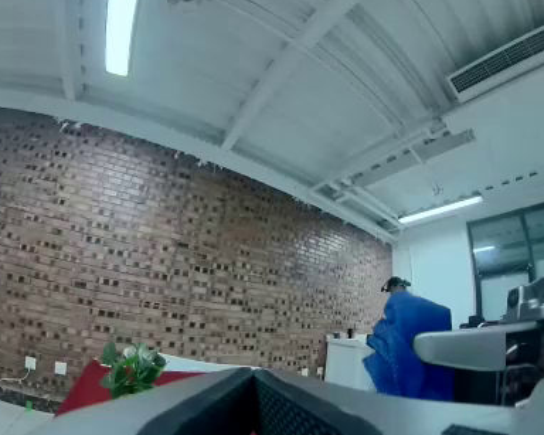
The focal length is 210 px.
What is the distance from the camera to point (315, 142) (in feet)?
9.48

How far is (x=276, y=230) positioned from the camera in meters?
2.75

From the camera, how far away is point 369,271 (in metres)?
3.68

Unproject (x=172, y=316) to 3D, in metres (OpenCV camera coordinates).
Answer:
(-0.914, 0.892, 1.706)

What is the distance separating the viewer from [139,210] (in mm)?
1884

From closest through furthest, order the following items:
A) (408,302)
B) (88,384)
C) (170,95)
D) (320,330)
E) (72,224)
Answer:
(408,302) → (88,384) → (72,224) → (170,95) → (320,330)

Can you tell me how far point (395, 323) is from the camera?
0.18 meters

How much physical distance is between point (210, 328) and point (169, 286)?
57.7 cm

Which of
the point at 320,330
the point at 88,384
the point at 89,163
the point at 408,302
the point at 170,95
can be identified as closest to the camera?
the point at 408,302

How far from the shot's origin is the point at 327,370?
8.029 ft

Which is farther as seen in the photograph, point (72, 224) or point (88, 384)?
point (72, 224)

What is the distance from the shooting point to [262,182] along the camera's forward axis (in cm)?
289.6

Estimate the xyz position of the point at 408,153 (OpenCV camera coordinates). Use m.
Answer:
(1.891, -0.931, 2.796)

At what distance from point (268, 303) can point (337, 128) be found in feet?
7.53

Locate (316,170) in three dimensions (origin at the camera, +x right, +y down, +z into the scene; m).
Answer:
(0.694, -0.735, 3.393)

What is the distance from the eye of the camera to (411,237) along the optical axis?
4.16m

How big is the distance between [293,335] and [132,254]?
204.3 cm

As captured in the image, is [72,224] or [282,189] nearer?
[72,224]

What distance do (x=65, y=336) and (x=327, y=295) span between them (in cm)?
308.3

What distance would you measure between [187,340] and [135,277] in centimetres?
77.4

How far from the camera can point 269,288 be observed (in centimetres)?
240.9

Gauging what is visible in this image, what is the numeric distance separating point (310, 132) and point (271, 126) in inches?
19.87

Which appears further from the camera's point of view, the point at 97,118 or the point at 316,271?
the point at 316,271
